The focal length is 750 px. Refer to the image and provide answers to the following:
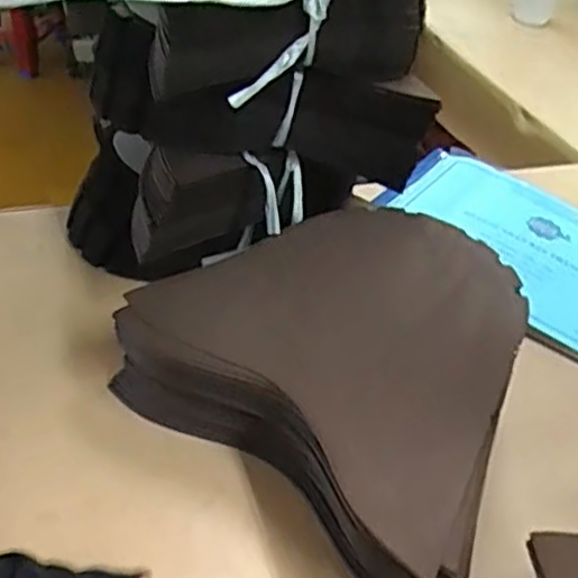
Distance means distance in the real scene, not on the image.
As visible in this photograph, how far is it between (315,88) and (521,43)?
87.7cm

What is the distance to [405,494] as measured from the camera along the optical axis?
0.428m

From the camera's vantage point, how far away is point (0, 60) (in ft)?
7.051

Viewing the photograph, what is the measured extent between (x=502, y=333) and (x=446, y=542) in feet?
0.490

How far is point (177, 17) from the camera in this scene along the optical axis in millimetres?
427

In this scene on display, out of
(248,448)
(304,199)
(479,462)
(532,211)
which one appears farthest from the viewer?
(532,211)

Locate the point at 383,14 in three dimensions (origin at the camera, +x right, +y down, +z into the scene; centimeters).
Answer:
(6.8, -19.8, 53.3)

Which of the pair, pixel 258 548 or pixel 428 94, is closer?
pixel 258 548

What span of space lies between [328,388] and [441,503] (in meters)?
0.094

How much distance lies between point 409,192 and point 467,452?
1.225 feet

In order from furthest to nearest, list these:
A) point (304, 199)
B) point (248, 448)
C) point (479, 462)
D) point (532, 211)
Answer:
point (532, 211), point (304, 199), point (248, 448), point (479, 462)

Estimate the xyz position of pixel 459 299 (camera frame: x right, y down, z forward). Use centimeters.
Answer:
(11.5, 0.6, 51.8)

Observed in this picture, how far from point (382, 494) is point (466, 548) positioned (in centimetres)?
5.2

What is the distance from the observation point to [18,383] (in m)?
0.551

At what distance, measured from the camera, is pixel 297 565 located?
1.534ft

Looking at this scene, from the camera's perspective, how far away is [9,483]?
19.60 inches

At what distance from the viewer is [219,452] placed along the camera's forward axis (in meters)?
0.522

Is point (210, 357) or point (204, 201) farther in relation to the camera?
point (204, 201)

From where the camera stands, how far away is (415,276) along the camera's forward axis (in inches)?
20.72

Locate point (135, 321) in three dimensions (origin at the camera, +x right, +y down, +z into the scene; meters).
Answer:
(-0.107, 0.023, 0.519)

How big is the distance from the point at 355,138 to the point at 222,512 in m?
0.276

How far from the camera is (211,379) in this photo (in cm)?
50.5
